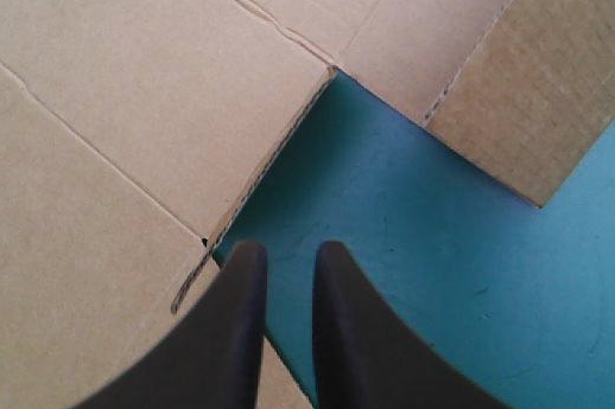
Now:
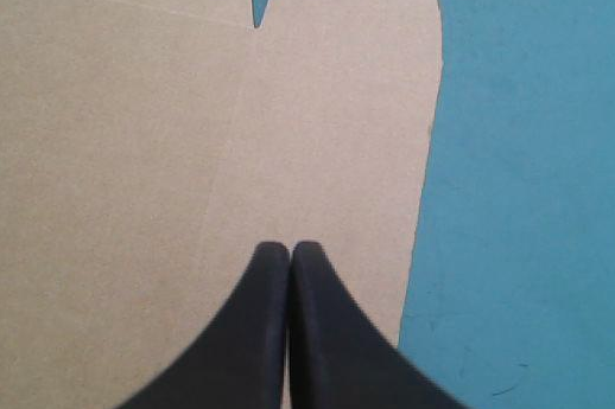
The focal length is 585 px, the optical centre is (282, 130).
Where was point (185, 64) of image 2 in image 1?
[279, 53]
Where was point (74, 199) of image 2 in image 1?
[181, 212]
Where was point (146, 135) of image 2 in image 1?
[245, 140]
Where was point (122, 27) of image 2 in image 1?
[206, 13]
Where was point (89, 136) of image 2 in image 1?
[188, 144]
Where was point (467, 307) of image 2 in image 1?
out of view
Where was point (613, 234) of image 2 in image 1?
out of view
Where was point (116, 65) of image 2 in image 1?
[205, 60]
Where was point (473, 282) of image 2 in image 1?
out of view
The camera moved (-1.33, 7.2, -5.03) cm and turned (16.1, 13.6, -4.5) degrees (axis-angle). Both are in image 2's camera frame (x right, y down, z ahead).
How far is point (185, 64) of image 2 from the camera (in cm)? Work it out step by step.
Match in image 1: (279, 53)
Lens distortion: small
With the camera's turn undone = (279, 53) rotated by (-16.1, -13.6, 4.5) degrees = (136, 214)
Shift in y = 214 - 64 = 150 px
Pixels from centre = 214 - 130 = 84 px
Depth = (focal length * move down - pixels from centre * move ahead) / shift = (585 * 7.2 - 84 * (-5.03)) / 150 = (4212 - (-422.52)) / 150 = 4634.52 / 150 = 30.9 cm
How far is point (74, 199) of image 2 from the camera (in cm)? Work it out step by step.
Match in image 1: (181, 212)
Lens distortion: small
With the camera's turn undone = (181, 212) rotated by (-16.1, -13.6, 4.5) degrees = (-3, 390)
Shift in y = 390 - 199 = 191 px
Pixels from centre = 390 - 130 = 260 px
Depth = (focal length * move down - pixels from centre * move ahead) / shift = (585 * 7.2 - 260 * (-5.03)) / 191 = (4212 - (-1307.8)) / 191 = 5519.8 / 191 = 28.9 cm
